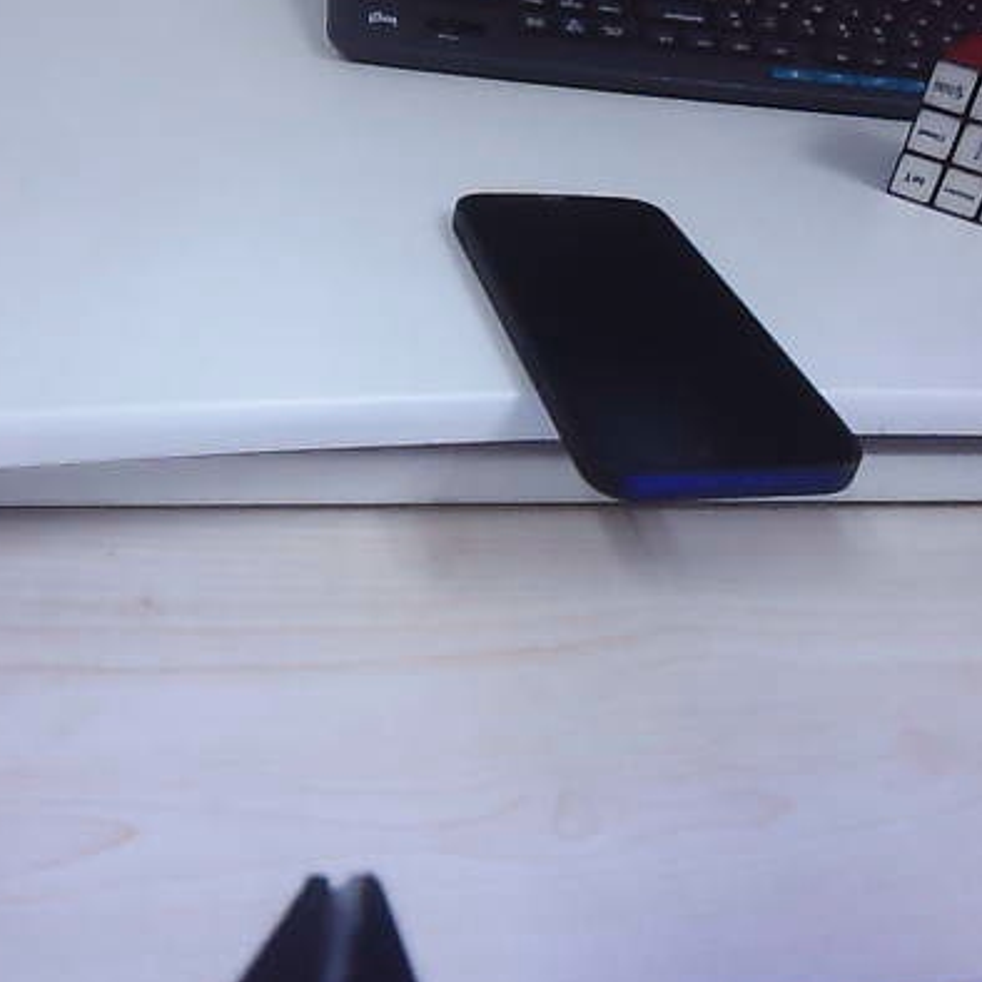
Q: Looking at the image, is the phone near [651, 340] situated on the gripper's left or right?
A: right
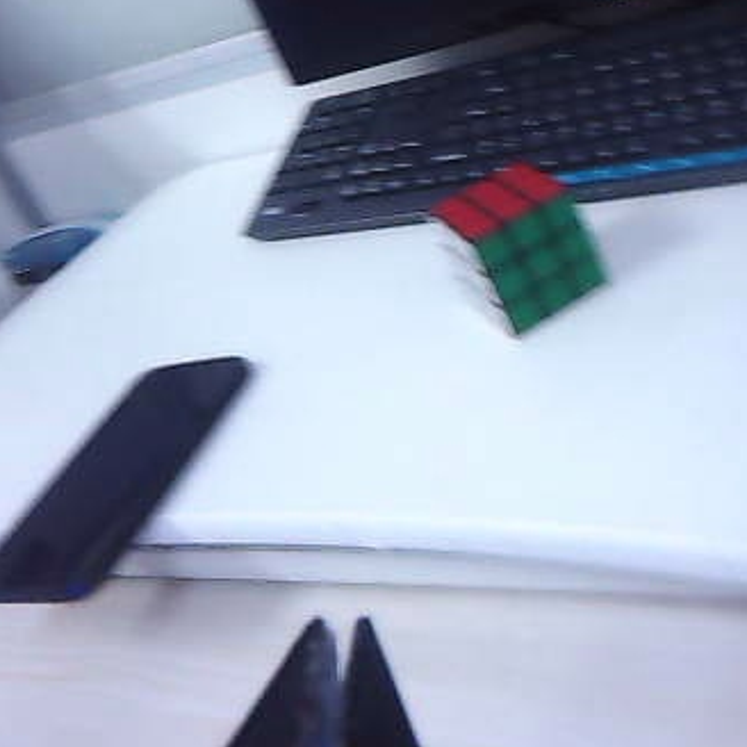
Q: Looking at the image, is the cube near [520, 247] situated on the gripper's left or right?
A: right
